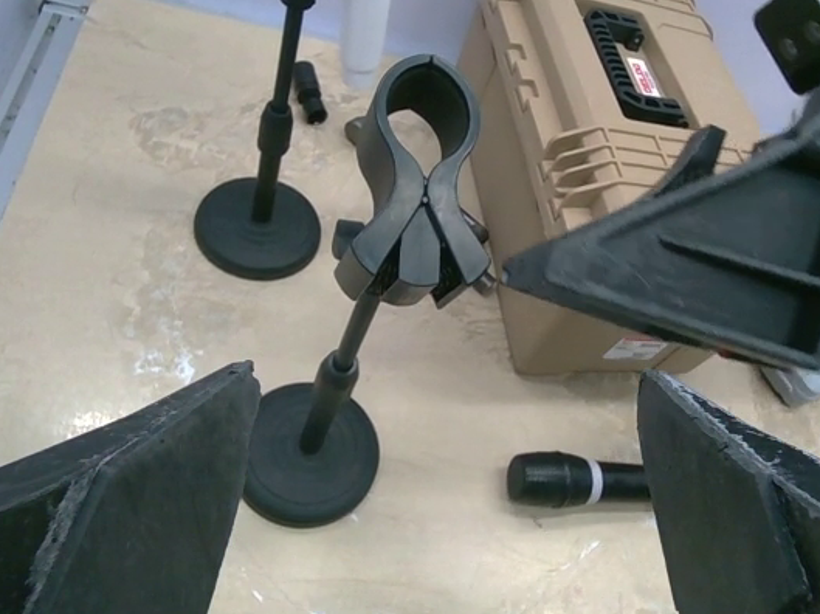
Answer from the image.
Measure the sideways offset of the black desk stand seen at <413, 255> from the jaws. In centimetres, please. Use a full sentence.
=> With respect to the gripper tips, the lateral displacement of the black desk stand seen at <413, 255> is 1.8 cm left.
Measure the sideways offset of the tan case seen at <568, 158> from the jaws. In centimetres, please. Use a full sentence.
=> With respect to the gripper tips, the lateral displacement of the tan case is 7.1 cm right.
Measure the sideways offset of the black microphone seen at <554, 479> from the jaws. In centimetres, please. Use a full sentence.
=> With respect to the gripper tips, the lateral displacement of the black microphone seen at <554, 479> is 6.3 cm right.
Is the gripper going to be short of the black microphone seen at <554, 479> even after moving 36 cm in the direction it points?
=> no
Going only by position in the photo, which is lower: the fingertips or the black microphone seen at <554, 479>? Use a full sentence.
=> The black microphone seen at <554, 479> is lower in the photo.
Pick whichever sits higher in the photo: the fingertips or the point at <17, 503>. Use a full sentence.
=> The fingertips are higher in the photo.
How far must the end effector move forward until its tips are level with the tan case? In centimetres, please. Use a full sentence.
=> The tan case lies ahead of the gripper tips, along the gripper axis, by 31.3 cm.
